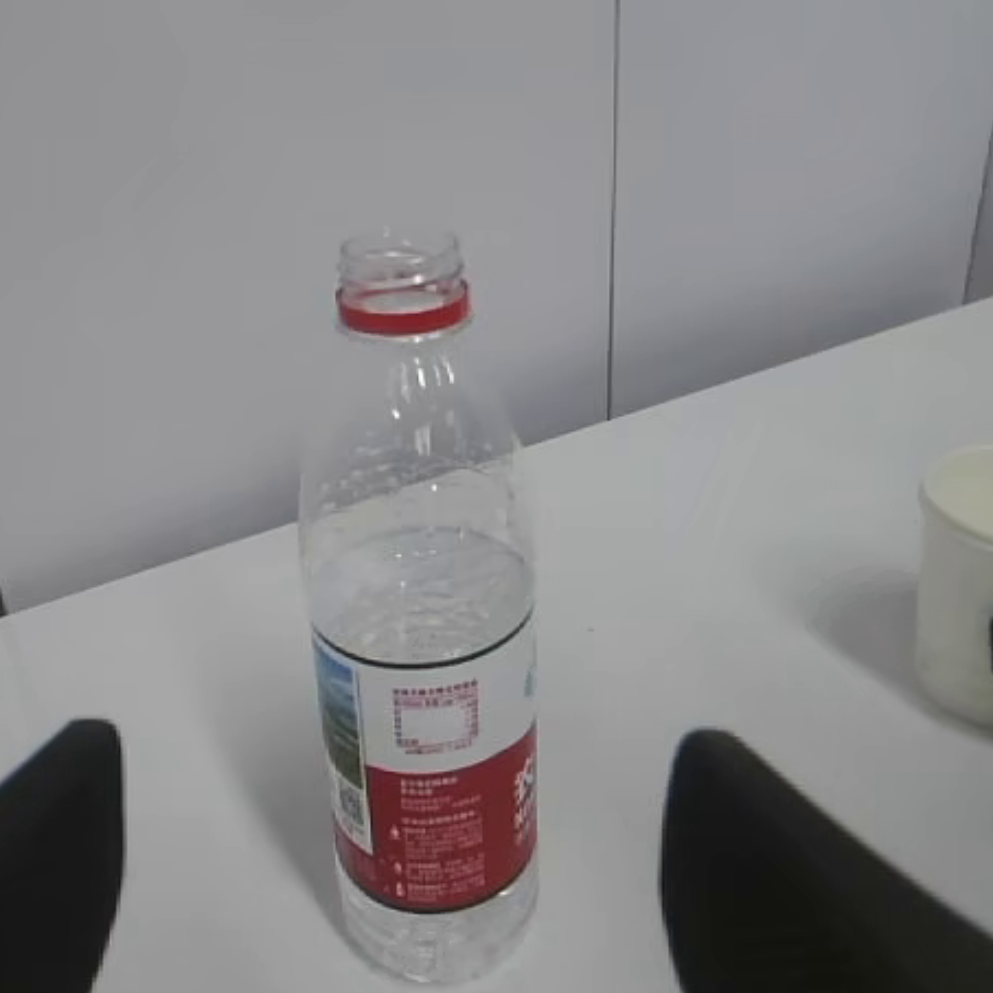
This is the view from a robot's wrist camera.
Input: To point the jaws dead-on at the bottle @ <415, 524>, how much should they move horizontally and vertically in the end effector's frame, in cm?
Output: 0.4 cm to the right, 2.4 cm down
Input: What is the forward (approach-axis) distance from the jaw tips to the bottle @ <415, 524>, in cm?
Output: approximately 12.9 cm
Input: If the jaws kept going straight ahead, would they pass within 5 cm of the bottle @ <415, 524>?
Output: yep
